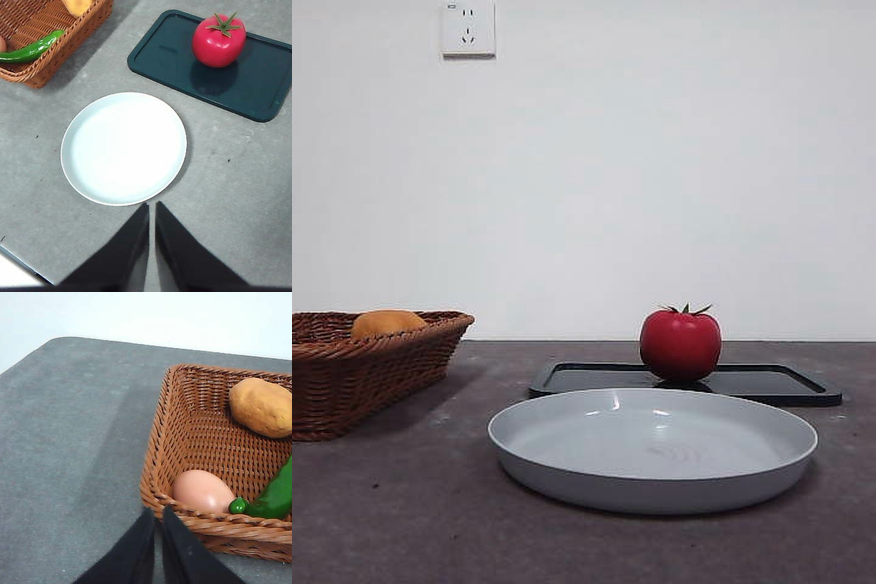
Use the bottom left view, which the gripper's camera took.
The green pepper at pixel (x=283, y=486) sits 26.2 cm from the camera.
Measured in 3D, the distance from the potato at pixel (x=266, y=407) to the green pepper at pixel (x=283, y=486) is 11.5 cm.
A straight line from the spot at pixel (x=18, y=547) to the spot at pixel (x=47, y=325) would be 58.0 cm long.
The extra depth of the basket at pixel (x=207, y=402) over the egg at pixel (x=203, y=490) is 19.3 cm.
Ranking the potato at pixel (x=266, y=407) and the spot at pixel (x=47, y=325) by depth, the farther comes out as the spot at pixel (x=47, y=325).
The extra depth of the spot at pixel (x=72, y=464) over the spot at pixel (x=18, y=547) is 8.8 cm.
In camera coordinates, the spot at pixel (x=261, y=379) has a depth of 38.3 cm.
